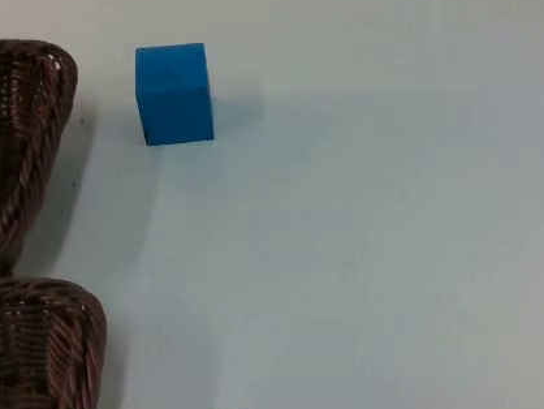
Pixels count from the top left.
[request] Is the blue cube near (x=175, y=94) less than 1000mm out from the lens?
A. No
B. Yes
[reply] B.
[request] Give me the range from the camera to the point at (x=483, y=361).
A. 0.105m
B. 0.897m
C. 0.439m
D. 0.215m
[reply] C.
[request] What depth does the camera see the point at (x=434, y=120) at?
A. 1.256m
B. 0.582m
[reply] B.
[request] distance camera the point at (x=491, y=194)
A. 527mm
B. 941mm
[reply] A.
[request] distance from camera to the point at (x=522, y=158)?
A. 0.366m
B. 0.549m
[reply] B.
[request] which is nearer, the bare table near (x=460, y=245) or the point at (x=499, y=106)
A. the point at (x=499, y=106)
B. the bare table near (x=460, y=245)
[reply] B.
